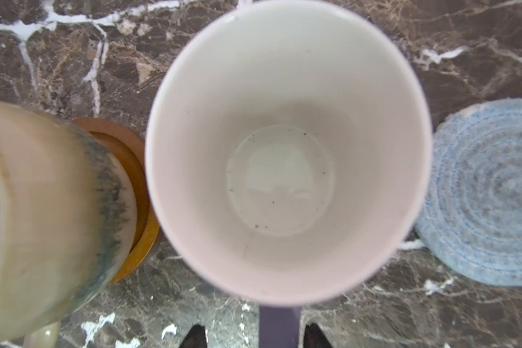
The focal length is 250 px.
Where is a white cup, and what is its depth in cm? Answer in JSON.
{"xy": [317, 185], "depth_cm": 15.6}
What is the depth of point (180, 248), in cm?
7.7
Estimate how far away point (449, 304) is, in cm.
15.6
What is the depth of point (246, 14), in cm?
7.7
